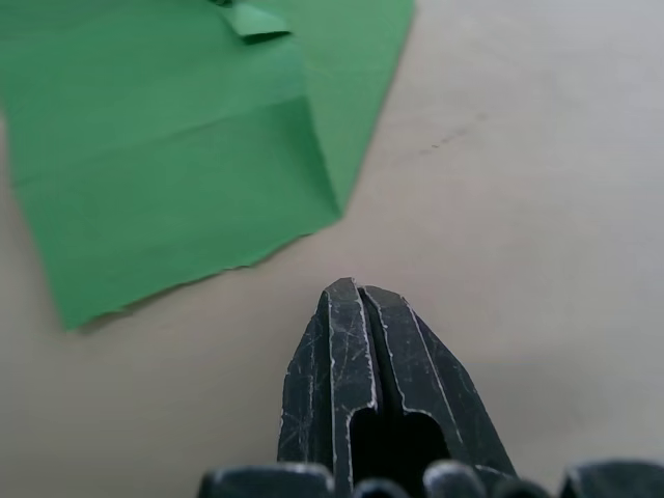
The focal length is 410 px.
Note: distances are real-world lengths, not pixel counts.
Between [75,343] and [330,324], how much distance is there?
74mm

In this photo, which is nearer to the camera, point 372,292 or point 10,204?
point 372,292

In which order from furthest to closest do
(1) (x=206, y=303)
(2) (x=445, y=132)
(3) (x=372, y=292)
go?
(2) (x=445, y=132), (1) (x=206, y=303), (3) (x=372, y=292)

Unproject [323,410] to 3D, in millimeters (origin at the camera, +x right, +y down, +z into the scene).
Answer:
(-1, 24, 58)

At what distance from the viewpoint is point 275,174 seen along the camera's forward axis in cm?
12.7

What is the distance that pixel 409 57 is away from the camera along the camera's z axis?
0.151 metres

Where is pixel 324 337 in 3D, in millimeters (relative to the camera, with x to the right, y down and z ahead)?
(-1, 15, 69)

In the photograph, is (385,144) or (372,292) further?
(385,144)

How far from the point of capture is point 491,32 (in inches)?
6.31

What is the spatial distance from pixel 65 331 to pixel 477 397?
10.1cm

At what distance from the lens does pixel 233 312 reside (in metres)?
0.107

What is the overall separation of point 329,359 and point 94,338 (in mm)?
73

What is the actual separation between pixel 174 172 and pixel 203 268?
0.035m

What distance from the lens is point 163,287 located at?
11.0cm

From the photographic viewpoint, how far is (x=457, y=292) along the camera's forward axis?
113mm

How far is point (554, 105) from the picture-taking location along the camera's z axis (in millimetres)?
146

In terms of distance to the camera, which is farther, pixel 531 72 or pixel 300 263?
pixel 531 72

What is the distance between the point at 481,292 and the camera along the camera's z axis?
113mm

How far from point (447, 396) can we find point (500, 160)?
97mm

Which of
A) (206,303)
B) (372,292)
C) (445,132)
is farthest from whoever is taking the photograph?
(445,132)

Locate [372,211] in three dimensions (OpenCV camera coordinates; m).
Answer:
(0.012, -0.011, 0.122)

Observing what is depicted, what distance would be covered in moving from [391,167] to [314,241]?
36 millimetres

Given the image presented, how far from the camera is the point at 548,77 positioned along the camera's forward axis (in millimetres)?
152
